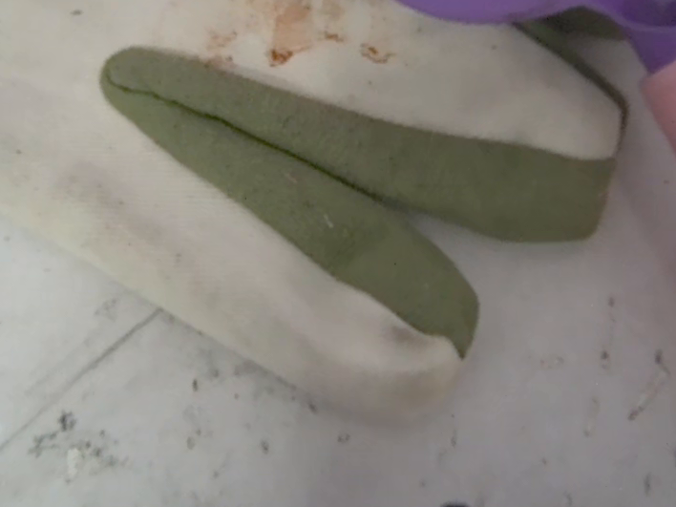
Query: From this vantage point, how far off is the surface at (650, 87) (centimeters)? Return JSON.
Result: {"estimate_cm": 9.5}
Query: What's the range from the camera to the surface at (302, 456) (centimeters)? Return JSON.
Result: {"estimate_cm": 12.0}
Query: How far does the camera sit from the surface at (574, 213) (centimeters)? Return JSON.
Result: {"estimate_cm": 11.1}
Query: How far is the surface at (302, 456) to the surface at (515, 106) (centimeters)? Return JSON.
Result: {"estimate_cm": 6.9}
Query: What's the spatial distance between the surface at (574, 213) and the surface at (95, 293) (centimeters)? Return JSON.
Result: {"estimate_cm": 9.0}
